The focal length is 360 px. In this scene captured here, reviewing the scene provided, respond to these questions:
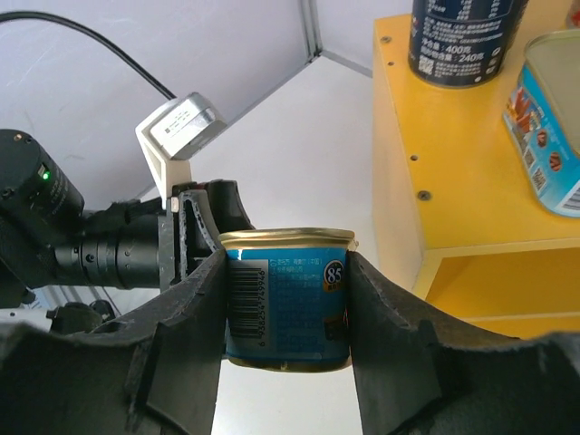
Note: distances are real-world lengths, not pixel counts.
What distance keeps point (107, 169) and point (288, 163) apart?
1.227ft

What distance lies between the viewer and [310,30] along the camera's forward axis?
2.837 feet

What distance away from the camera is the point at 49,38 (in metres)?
0.538

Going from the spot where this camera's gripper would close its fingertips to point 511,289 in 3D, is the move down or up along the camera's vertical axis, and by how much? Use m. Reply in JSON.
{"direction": "down", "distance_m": 0.052}

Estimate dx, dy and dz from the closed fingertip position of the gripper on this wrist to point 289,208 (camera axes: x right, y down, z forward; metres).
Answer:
(-0.004, -0.032, 0.506)

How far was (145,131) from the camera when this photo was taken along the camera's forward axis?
217 millimetres

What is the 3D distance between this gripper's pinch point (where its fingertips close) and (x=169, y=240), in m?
0.099

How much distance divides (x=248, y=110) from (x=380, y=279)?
2.660ft

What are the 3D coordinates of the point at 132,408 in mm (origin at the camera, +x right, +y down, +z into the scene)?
(-27, 32, 59)

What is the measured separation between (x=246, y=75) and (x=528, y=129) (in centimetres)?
72.9

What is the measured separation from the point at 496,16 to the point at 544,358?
0.249m

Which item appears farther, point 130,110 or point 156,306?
point 130,110

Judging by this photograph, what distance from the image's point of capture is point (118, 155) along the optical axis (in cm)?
72.5

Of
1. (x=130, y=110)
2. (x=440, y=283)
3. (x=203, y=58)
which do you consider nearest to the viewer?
(x=440, y=283)

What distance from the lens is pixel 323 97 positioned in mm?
798

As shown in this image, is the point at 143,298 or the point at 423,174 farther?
the point at 143,298

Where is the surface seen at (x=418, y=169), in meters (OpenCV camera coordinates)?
(0.083, -0.031, 0.233)

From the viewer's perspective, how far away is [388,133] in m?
0.306

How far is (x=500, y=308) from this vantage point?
12.87 inches

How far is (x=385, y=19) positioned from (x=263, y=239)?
28.8 cm

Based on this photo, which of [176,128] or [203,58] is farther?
[203,58]

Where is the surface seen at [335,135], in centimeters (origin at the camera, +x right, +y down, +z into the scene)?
(8.8, -16.9, 73.1)

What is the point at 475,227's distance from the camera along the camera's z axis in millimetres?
205

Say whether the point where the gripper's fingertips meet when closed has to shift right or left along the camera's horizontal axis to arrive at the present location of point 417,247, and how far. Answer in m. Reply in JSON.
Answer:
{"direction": "right", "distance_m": 0.081}

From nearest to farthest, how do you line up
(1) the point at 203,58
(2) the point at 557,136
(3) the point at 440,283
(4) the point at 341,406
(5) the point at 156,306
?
(5) the point at 156,306 < (2) the point at 557,136 < (3) the point at 440,283 < (4) the point at 341,406 < (1) the point at 203,58

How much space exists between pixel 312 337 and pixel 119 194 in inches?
30.35

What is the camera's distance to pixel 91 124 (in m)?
0.653
